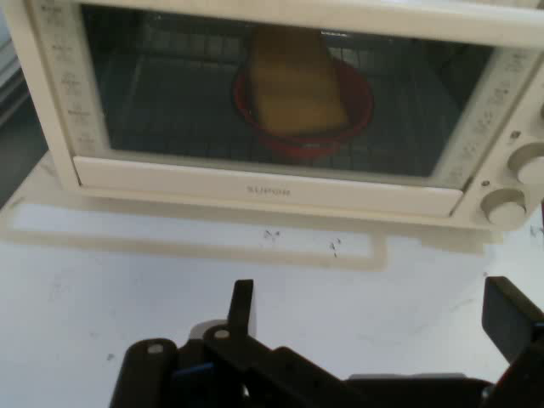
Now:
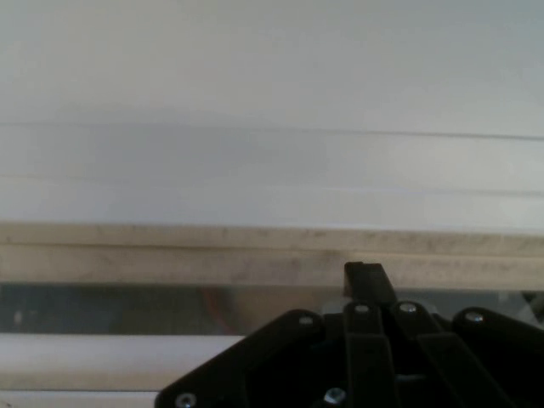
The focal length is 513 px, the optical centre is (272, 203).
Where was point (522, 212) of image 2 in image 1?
out of view
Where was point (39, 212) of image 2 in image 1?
out of view
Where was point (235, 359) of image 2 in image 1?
on the gripper
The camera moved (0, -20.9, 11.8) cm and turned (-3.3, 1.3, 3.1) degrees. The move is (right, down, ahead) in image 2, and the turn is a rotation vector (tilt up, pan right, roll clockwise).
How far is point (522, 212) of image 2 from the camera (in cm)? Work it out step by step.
In image 1: out of view, so can't triangulate
Depth by eye ≈ 23.1 cm
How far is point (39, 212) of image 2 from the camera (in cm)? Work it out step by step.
In image 1: out of view, so can't triangulate
Depth by eye ≈ 21.3 cm
